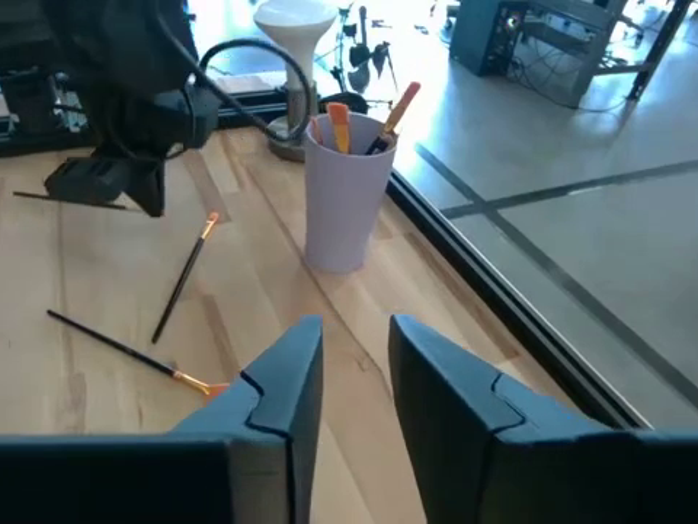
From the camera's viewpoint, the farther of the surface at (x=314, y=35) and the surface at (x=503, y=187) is the surface at (x=503, y=187).
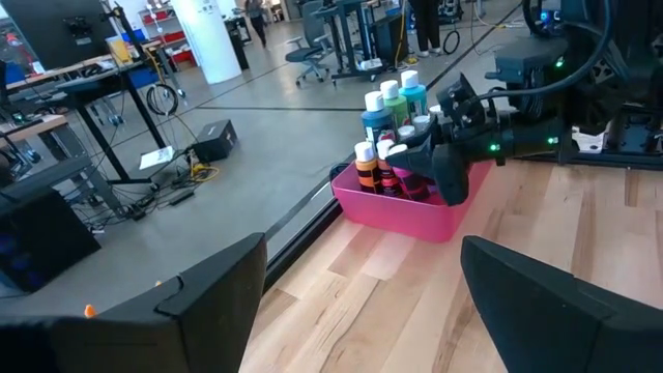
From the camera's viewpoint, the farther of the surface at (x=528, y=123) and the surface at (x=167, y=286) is the surface at (x=528, y=123).
